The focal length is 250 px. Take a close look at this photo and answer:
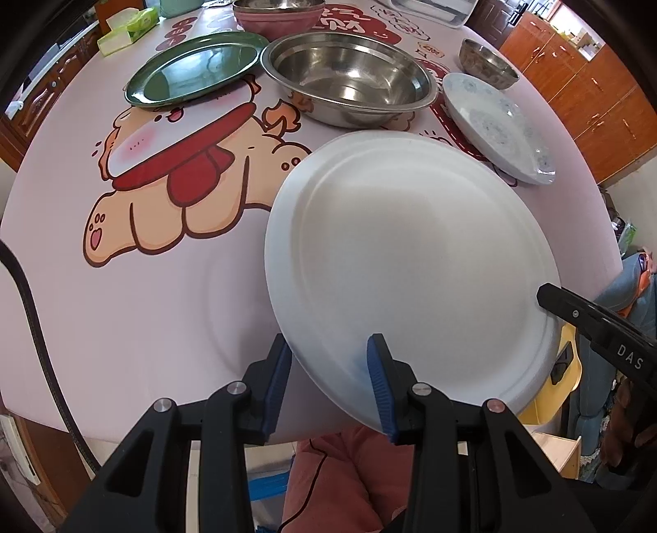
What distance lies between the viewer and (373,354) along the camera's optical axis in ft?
0.350

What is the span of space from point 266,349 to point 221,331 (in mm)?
30

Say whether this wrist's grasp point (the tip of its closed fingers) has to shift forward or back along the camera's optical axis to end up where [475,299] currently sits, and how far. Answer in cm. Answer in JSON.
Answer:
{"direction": "forward", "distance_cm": 2.1}

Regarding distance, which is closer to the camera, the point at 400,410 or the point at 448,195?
the point at 400,410

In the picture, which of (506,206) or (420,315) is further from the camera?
(506,206)

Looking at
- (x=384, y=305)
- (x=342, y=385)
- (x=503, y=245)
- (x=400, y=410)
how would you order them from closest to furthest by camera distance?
(x=400, y=410)
(x=342, y=385)
(x=384, y=305)
(x=503, y=245)

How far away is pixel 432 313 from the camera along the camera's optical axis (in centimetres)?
14.4

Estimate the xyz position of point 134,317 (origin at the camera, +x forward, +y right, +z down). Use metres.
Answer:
(0.134, -0.131, 0.027)

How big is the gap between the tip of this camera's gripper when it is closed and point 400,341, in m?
0.042

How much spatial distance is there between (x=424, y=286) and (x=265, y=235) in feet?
0.347

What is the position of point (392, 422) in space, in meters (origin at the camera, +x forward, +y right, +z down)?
(0.068, 0.020, 0.045)

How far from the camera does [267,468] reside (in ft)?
2.358

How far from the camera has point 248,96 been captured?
187 mm

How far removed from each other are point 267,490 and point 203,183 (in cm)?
83.0

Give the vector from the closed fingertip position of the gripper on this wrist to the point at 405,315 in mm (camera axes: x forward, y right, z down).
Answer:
(11, 46, -13)

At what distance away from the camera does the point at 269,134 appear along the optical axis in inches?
7.01

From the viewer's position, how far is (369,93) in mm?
204

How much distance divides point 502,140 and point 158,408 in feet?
1.235

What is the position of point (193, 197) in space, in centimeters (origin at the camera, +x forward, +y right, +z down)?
(15.8, -9.7, -5.9)

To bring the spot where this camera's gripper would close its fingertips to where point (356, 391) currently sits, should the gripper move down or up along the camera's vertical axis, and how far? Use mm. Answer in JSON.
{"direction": "down", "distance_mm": 20}

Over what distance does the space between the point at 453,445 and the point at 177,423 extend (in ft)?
0.271

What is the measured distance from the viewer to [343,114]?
0.536 feet

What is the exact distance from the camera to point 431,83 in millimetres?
159

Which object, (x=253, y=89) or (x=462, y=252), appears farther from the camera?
(x=253, y=89)

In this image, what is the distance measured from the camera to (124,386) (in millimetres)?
121

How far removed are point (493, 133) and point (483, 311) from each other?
0.228 meters

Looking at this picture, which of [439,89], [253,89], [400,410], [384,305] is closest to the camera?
[400,410]
